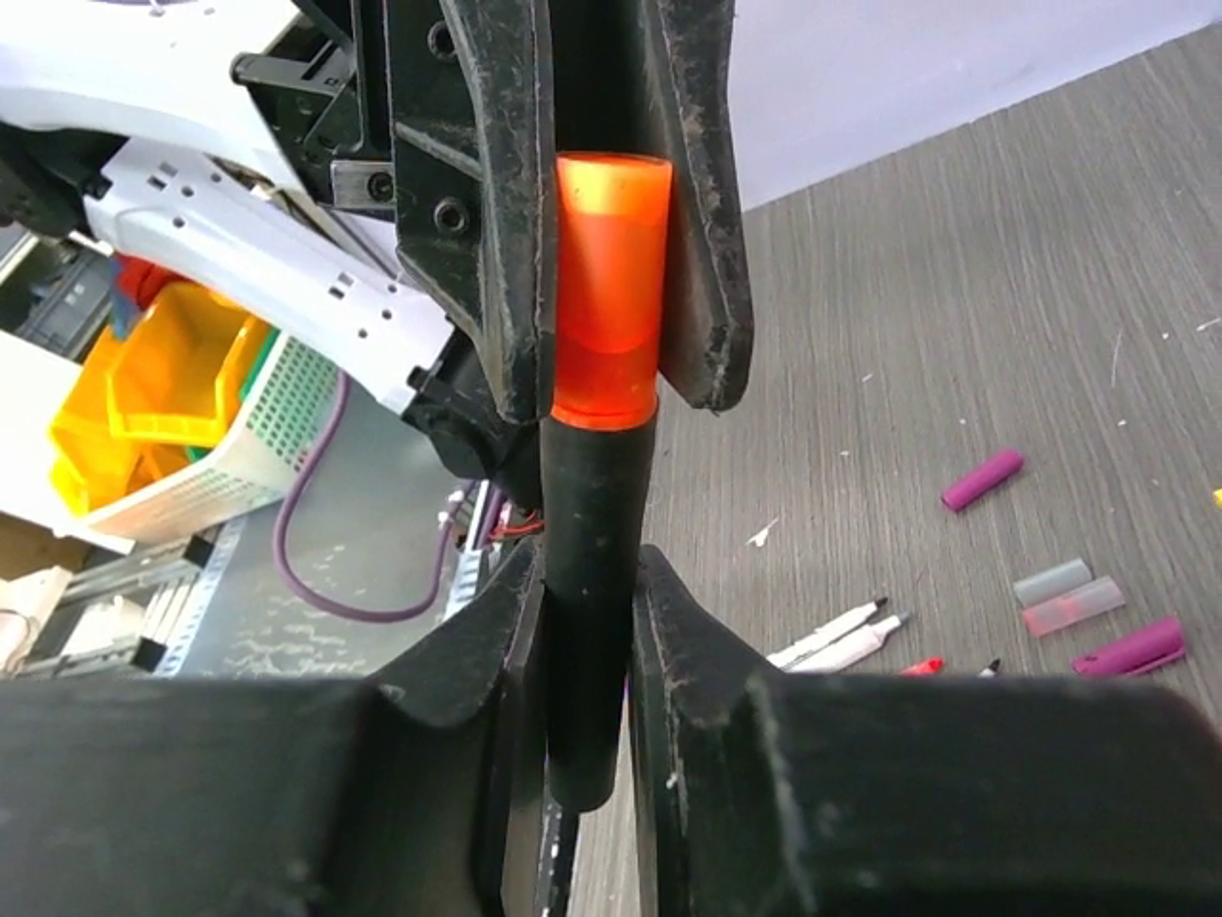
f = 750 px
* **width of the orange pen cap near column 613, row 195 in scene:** 1.3cm
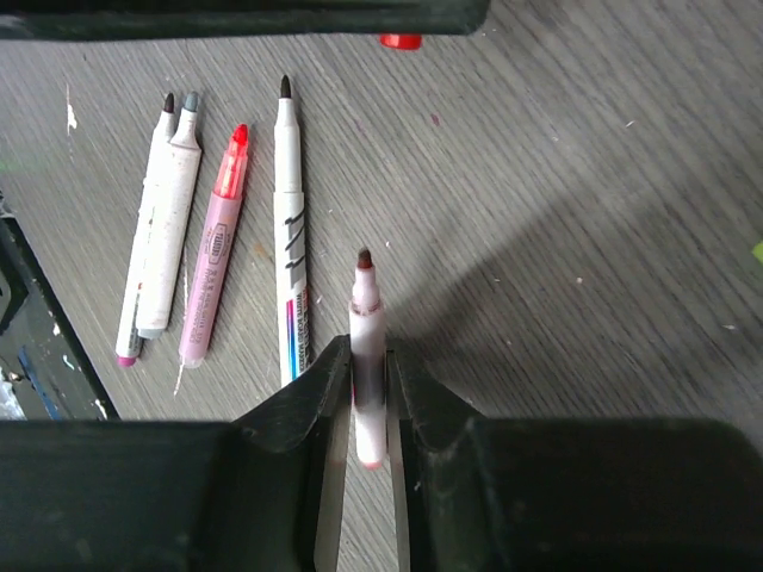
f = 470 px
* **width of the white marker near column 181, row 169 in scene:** 1.3cm
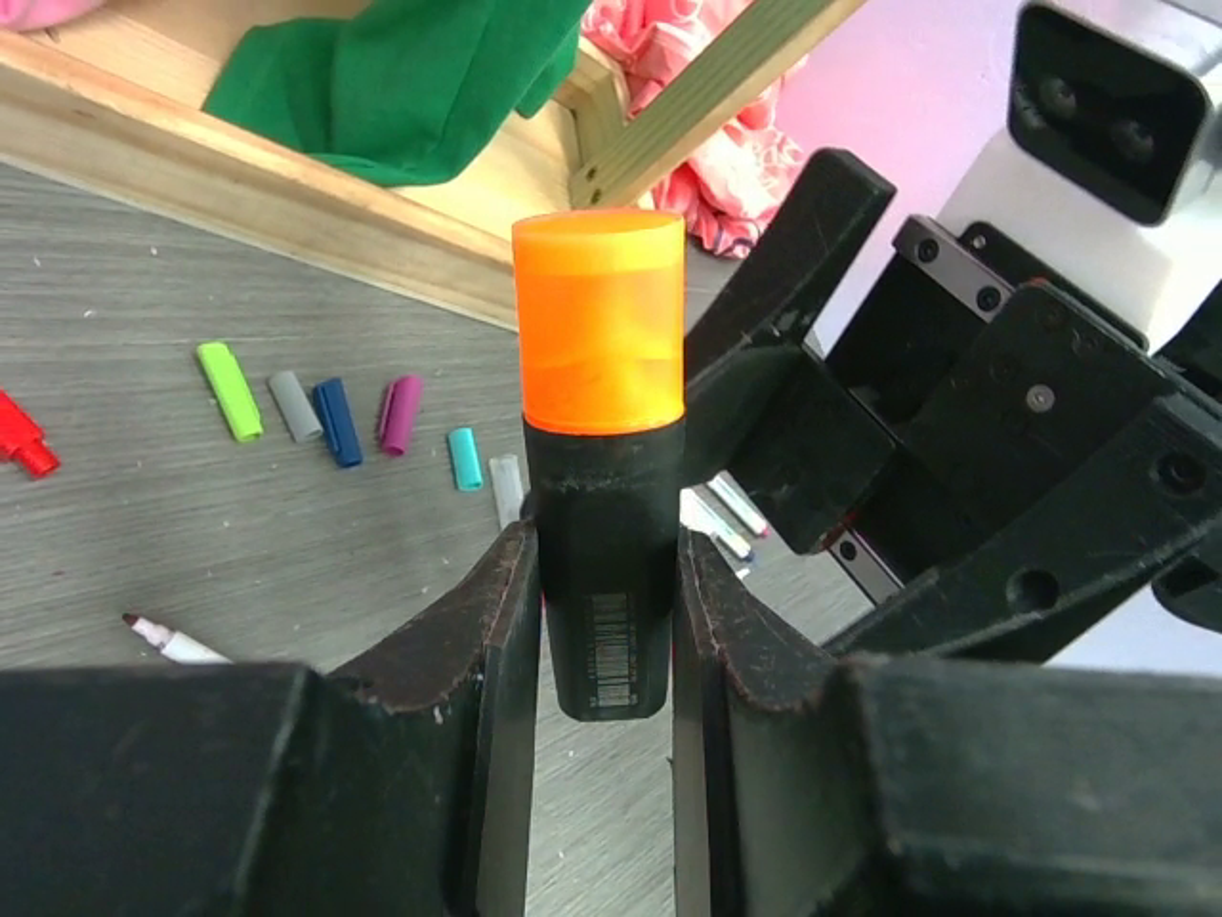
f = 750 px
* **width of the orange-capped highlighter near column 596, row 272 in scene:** 2.6cm
